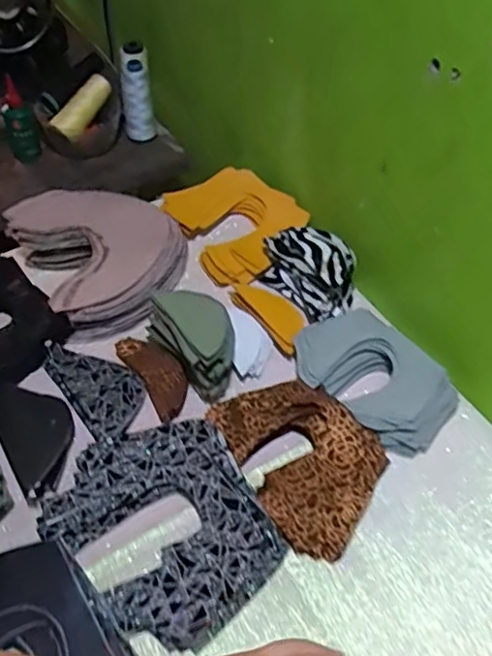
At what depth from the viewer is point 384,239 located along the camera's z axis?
71.7cm

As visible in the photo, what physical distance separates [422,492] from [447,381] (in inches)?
4.89

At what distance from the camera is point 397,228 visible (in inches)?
27.07

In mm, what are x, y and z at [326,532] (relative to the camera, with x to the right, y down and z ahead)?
(73, 185, 554)

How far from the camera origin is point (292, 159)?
81.7 cm

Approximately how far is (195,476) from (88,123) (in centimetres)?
58.3

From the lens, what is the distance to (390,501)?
59.7cm

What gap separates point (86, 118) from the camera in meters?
0.930

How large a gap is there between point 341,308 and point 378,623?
1.139 ft

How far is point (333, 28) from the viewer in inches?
25.52

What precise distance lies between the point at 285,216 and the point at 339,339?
0.218 m

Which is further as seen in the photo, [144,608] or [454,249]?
[454,249]

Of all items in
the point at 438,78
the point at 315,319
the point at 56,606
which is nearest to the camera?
the point at 56,606

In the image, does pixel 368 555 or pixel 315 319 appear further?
pixel 315 319

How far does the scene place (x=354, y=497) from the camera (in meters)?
0.572

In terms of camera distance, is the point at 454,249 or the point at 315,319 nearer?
the point at 454,249

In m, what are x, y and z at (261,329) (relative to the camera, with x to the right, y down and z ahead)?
(0.019, 0.004, 0.733)

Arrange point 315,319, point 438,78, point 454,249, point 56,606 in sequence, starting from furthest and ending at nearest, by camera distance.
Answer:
point 315,319
point 454,249
point 438,78
point 56,606

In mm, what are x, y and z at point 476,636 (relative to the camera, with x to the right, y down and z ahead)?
(195, 262, 515)

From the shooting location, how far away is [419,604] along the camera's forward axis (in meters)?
0.536

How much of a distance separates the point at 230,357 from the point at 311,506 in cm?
17.2

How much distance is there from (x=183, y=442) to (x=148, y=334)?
0.170 metres

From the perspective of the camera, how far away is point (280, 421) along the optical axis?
620mm
